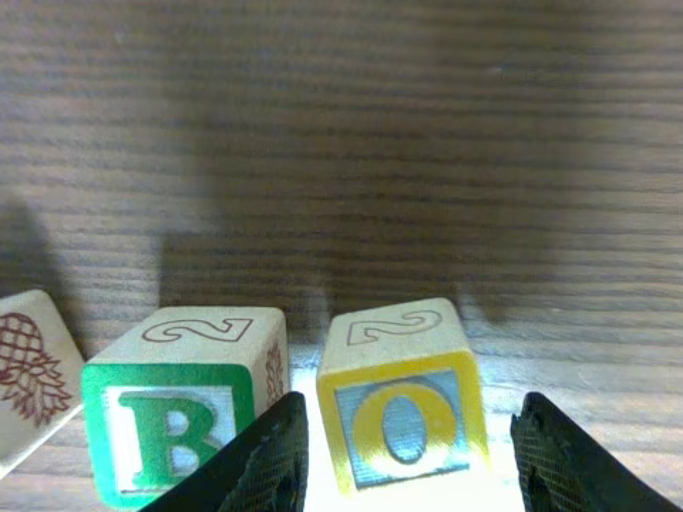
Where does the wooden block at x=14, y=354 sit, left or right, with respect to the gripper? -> left
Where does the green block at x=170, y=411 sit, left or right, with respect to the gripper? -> left
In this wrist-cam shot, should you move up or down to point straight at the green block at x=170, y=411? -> up
